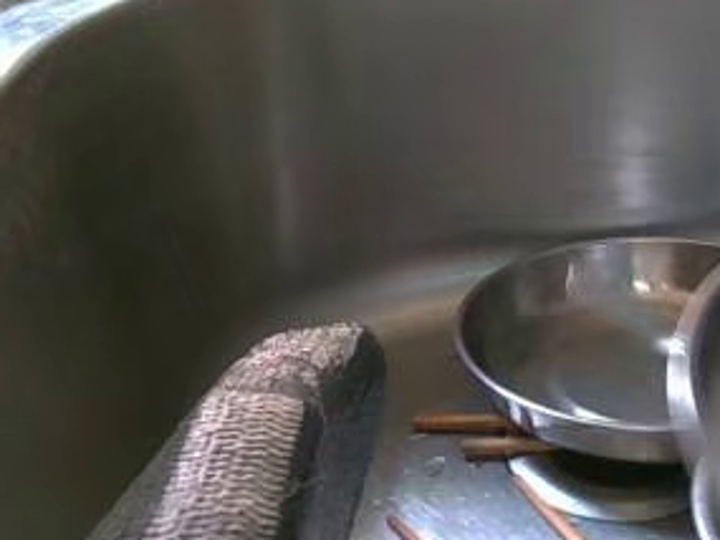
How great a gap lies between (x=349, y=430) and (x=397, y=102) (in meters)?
0.453

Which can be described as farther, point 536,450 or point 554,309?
point 554,309

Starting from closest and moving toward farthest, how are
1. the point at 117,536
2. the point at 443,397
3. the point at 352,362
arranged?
the point at 117,536 < the point at 352,362 < the point at 443,397

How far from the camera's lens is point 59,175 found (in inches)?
14.91

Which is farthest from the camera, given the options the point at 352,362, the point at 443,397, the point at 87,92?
the point at 443,397

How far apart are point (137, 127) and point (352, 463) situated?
0.368m

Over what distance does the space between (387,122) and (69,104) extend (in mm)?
184

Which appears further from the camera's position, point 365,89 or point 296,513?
point 365,89

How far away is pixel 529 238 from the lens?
22.24 inches

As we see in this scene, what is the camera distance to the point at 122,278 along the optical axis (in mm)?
416

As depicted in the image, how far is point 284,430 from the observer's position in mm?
75

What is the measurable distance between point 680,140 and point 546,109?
0.244 feet

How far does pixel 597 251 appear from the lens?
538mm

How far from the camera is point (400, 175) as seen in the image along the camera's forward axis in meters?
0.547

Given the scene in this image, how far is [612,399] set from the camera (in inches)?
18.65

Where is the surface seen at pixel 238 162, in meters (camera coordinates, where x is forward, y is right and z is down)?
(0.495, -0.056, -0.051)

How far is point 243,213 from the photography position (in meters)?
0.501

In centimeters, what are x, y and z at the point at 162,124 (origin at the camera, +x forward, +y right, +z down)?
(45.5, -8.3, -6.2)

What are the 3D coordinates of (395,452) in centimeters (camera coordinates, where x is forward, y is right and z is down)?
(47.3, 1.7, 8.4)

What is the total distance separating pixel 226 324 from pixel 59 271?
0.139 metres

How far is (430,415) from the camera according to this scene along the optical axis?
489 millimetres

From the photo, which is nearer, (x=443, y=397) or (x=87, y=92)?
(x=87, y=92)

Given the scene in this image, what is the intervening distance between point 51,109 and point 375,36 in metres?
0.187
